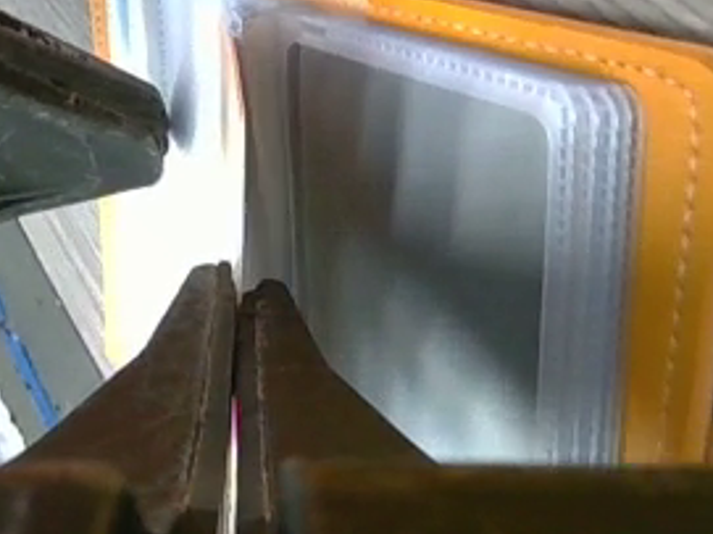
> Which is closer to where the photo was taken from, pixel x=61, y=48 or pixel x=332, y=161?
pixel x=332, y=161
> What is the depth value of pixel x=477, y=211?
5.0 in
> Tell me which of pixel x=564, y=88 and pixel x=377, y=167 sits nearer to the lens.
pixel x=564, y=88
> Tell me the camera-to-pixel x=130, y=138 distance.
7.1 in
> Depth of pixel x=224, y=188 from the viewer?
7.0 in
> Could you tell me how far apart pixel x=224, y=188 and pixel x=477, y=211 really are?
2.5 in
